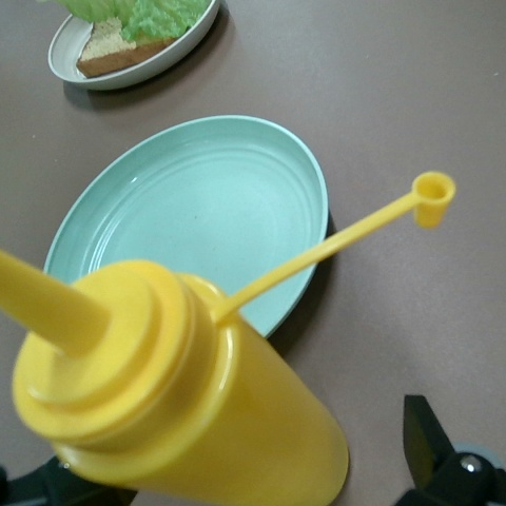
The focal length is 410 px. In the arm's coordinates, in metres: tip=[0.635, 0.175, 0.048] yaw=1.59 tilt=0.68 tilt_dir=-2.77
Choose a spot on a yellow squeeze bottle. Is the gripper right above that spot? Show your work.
Yellow squeeze bottle: pixel (154, 390)
Spot straight below the gripper: (287, 403)
Gap right in the image: about 0.008 m (measured parallel to the ground, though from here the point appears left of the landing spot)
Gap up in the image: about -0.013 m (measured parallel to the ground, though from here the point appears above the landing spot)
Image right, in the arm's axes = (cos(yaw), sin(yaw)) = (cos(1.59), sin(1.59)) = (-0.019, 1.000)
Image up, in the arm's axes = (-sin(yaw), cos(yaw)) = (-1.000, -0.019)
Move = gap right * image right + gap up * image up = 0.008 * (-0.019, 1.000) + (-0.013) * (-1.000, -0.019) = (0.013, 0.008) m
Goal = tip + move = (0.635, 0.175) + (0.013, 0.008) = (0.648, 0.183) m
Distance to move = sqrt(0.013^2 + 0.008^2) = 0.015 m
Lined up (within 0.02 m)? 0.015 < 0.02, so yes
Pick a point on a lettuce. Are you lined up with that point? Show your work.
Lettuce: pixel (147, 18)
Spot straight below the gripper: (287, 403)
Gap right in the image: about -0.150 m
Gap up in the image: about 0.357 m
Image right, in the arm's axes = (cos(yaw), sin(yaw)) = (cos(1.59), sin(1.59)) = (-0.019, 1.000)
Image up, in the arm's axes = (-sin(yaw), cos(yaw)) = (-1.000, -0.019)
Move = gap right * image right + gap up * image up = -0.150 * (-0.019, 1.000) + 0.357 * (-1.000, -0.019) = (-0.354, -0.157) m
Goal = tip + move = (0.635, 0.175) + (-0.354, -0.157) = (0.281, 0.018) m
Distance to move = sqrt((-0.354)^2 + (-0.157)^2) = 0.387 m
Lined up (within 0.02 m)? 0.387 >= 0.02, so no
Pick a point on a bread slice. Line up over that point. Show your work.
Bread slice: pixel (106, 52)
Spot straight below the gripper: (287, 403)
Gap right in the image: about -0.206 m
Gap up in the image: about 0.351 m
Image right, in the arm's axes = (cos(yaw), sin(yaw)) = (cos(1.59), sin(1.59)) = (-0.019, 1.000)
Image up, in the arm's axes = (-sin(yaw), cos(yaw)) = (-1.000, -0.019)
Move = gap right * image right + gap up * image up = -0.206 * (-0.019, 1.000) + 0.351 * (-1.000, -0.019) = (-0.347, -0.213) m
Goal = tip + move = (0.635, 0.175) + (-0.347, -0.213) = (0.288, -0.038) m
Distance to move = sqrt((-0.347)^2 + (-0.213)^2) = 0.407 m
Lined up already (within 0.02 m)? 0.407 >= 0.02, so no
